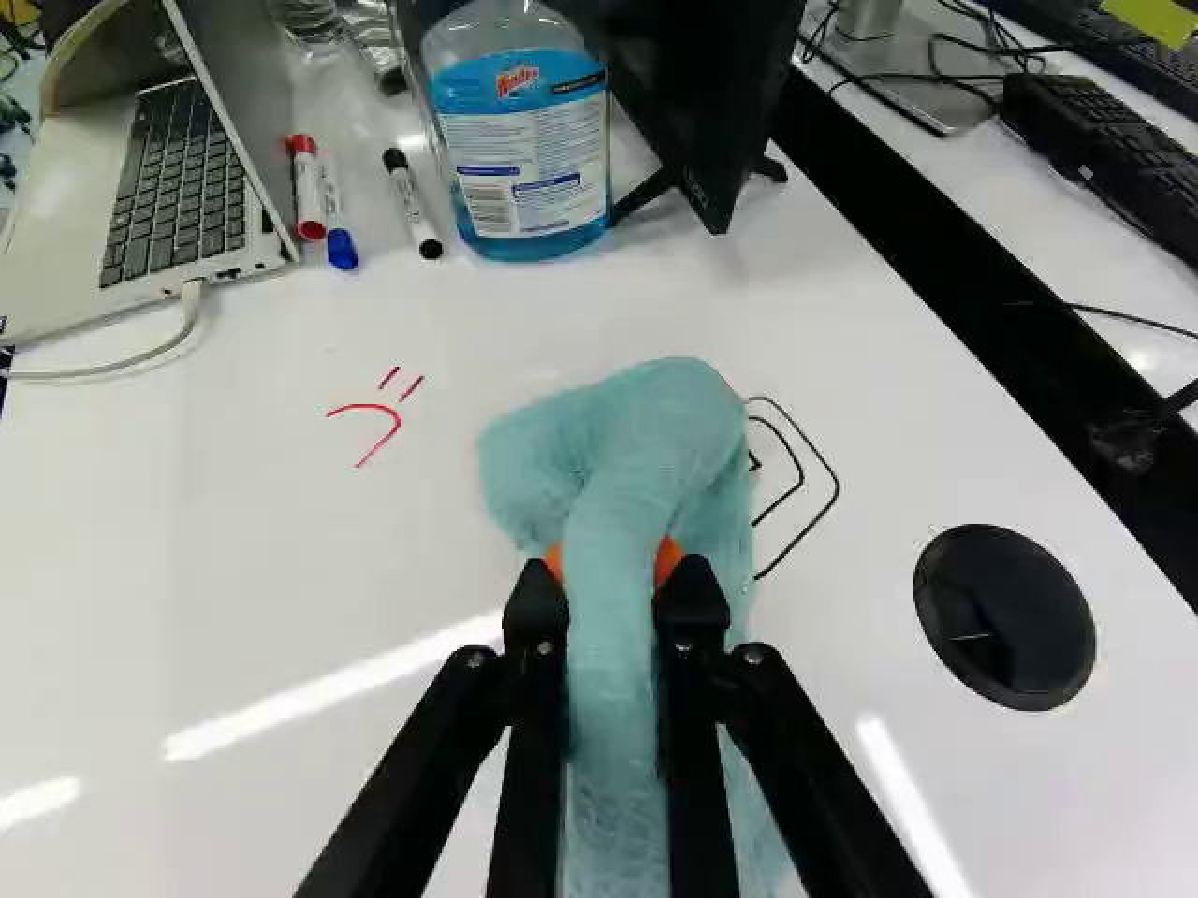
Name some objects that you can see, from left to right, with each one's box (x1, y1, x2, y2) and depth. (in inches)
- white charging cable: [0, 279, 206, 382]; 11.8 in
- black keyboard: [99, 80, 245, 288]; 13.3 in
- whiteboard marker: [288, 135, 328, 241]; 13.7 in
- whiteboard marker: [322, 165, 359, 271]; 12.4 in
- whiteboard marker: [382, 148, 444, 260]; 12.5 in
- clear plastic bottle: [421, 0, 610, 260]; 9.2 in
- black monitor: [550, 0, 805, 234]; 9.5 in
- silver monitor stand: [799, 0, 1015, 137]; 16.9 in

